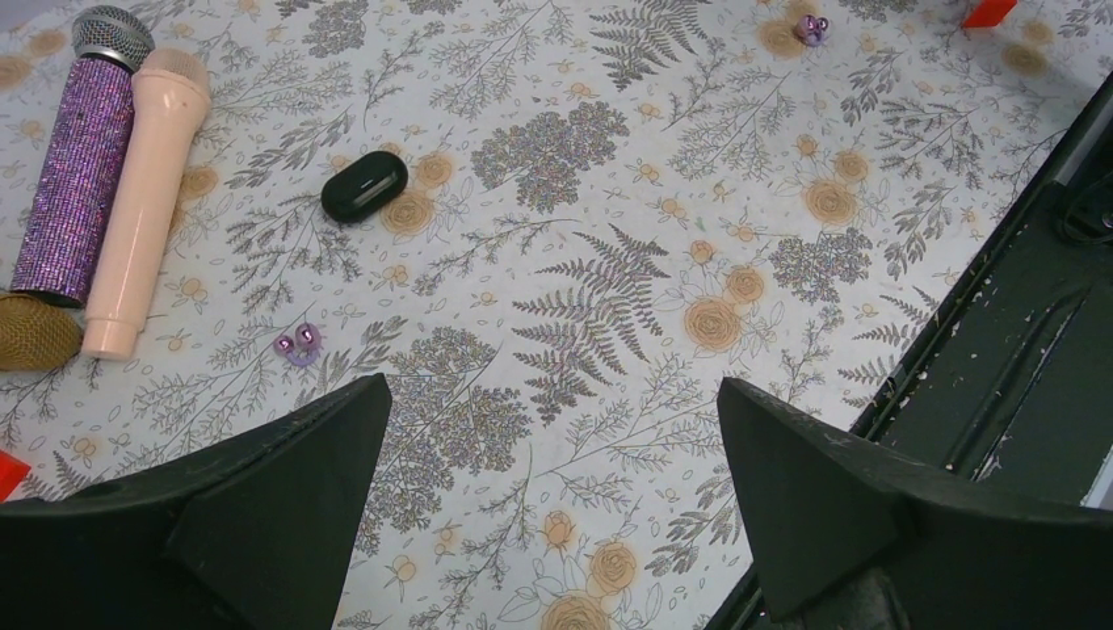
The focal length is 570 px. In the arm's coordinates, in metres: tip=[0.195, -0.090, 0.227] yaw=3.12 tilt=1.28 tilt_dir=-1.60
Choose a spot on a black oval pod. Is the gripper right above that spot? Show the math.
Black oval pod: at (361, 189)
Spot straight below the gripper: (542, 489)
Gap right in the image: about -0.132 m
Gap up in the image: about 0.200 m
Image right, in the arm's axes = (cos(yaw), sin(yaw)) = (cos(3.12), sin(3.12)) = (-1.000, 0.022)
Image up, in the arm's axes = (-sin(yaw), cos(yaw)) = (-0.022, -1.000)
Move = gap right * image right + gap up * image up = -0.132 * (-1.000, 0.022) + 0.200 * (-0.022, -1.000) = (0.128, -0.203) m
Target = tip + move = (0.195, -0.090) + (0.128, -0.203) = (0.323, -0.293) m
Distance to move = sqrt(0.128^2 + (-0.203)^2) = 0.240 m
Lined up (within 0.02 m)? 0.240 >= 0.02, so no
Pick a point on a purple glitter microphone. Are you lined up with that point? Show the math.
Purple glitter microphone: at (59, 252)
Spot straight below the gripper: (542, 489)
Gap right in the image: about -0.315 m
Gap up in the image: about 0.139 m
Image right, in the arm's axes = (cos(yaw), sin(yaw)) = (cos(3.12), sin(3.12)) = (-1.000, 0.022)
Image up, in the arm's axes = (-sin(yaw), cos(yaw)) = (-0.022, -1.000)
Move = gap right * image right + gap up * image up = -0.315 * (-1.000, 0.022) + 0.139 * (-0.022, -1.000) = (0.312, -0.146) m
Target = tip + move = (0.195, -0.090) + (0.312, -0.146) = (0.507, -0.236) m
Distance to move = sqrt(0.312^2 + (-0.146)^2) = 0.344 m
Lined up (within 0.02 m)? 0.344 >= 0.02, so no
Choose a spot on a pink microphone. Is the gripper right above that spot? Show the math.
Pink microphone: at (172, 78)
Spot straight below the gripper: (542, 489)
Gap right in the image: about -0.272 m
Gap up in the image: about 0.276 m
Image right, in the arm's axes = (cos(yaw), sin(yaw)) = (cos(3.12), sin(3.12)) = (-1.000, 0.022)
Image up, in the arm's axes = (-sin(yaw), cos(yaw)) = (-0.022, -1.000)
Move = gap right * image right + gap up * image up = -0.272 * (-1.000, 0.022) + 0.276 * (-0.022, -1.000) = (0.266, -0.282) m
Target = tip + move = (0.195, -0.090) + (0.266, -0.282) = (0.461, -0.372) m
Distance to move = sqrt(0.266^2 + (-0.282)^2) = 0.388 m
Lined up (within 0.02 m)? 0.388 >= 0.02, so no
